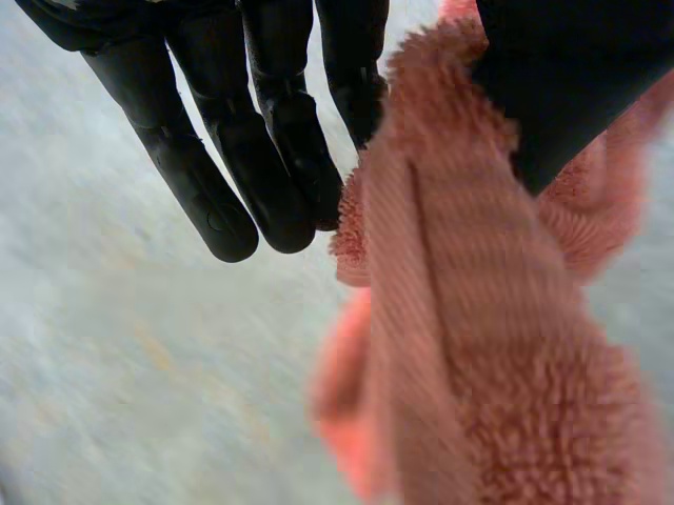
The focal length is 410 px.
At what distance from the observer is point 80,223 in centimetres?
56.5

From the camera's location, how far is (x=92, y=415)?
49.3 cm

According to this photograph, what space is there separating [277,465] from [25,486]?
299 mm

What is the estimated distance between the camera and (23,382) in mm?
508

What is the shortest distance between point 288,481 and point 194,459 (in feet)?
0.368

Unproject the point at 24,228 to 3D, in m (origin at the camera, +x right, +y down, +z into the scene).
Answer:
(-0.435, -0.038, 0.569)

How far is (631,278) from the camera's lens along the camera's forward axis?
492 mm

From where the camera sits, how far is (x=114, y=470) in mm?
475

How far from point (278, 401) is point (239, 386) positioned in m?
0.050

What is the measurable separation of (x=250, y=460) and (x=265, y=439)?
0.093 feet

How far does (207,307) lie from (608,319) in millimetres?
481

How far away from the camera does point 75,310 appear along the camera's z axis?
1.738 feet

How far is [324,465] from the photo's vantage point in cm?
45.1

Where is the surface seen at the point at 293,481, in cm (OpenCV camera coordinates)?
(-4.9, 24.7, 44.9)

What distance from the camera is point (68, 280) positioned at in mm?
542

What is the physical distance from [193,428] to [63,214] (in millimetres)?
349

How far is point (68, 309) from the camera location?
0.531 metres

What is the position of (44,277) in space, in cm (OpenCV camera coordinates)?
(-39.1, 2.8, 54.6)
